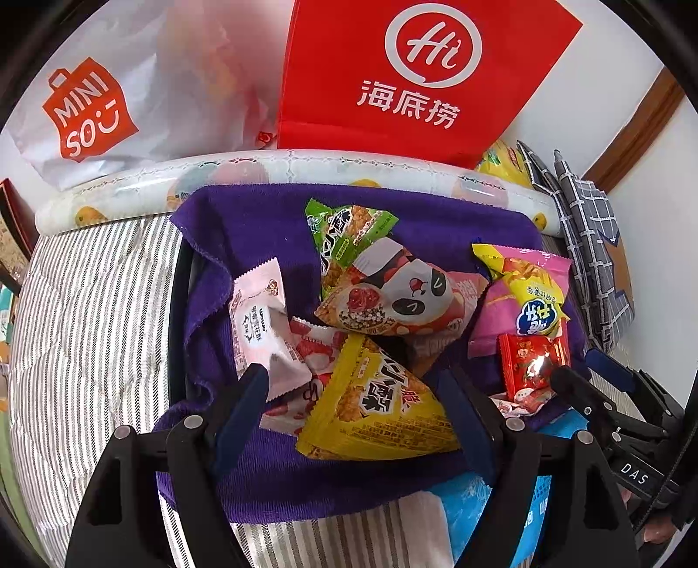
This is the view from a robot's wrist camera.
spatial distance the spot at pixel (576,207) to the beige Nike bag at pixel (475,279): not in frame
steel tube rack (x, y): not in frame
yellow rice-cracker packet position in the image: (380,406)
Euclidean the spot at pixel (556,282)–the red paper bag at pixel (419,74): 20.3 cm
